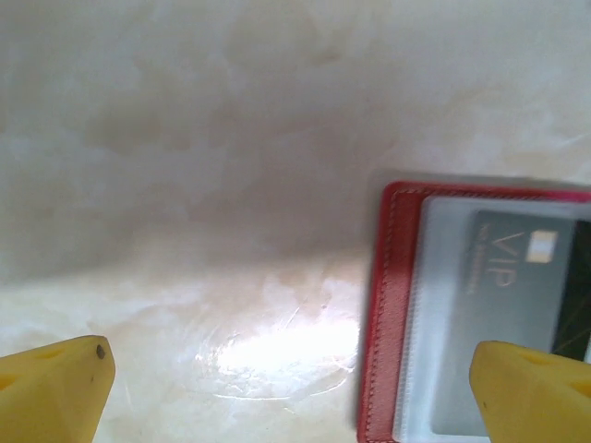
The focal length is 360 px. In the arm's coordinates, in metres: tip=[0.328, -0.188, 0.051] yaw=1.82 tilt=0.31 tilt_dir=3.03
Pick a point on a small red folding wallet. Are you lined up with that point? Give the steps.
Small red folding wallet: pixel (403, 197)
Spot straight below the gripper: (279, 301)
Gap right in the picture ≈ 0.041 m
Gap up in the picture ≈ 0.038 m
Picture right, in the arm's axes = (cos(yaw), sin(yaw)) = (cos(1.82), sin(1.82)) = (-0.247, 0.969)
Picture up, in the arm's axes = (-sin(yaw), cos(yaw)) = (-0.969, -0.247)
Move = gap right × picture right + gap up × picture up = 0.041 × (-0.247, 0.969) + 0.038 × (-0.969, -0.247) = (-0.047, 0.030) m
New position = tip + move = (0.328, -0.188) + (-0.047, 0.030) = (0.281, -0.158) m
Distance to move = √((-0.047)² + 0.030²) = 0.056 m
Lined up (within 0.02 m)? 0.056 ≥ 0.02, so no
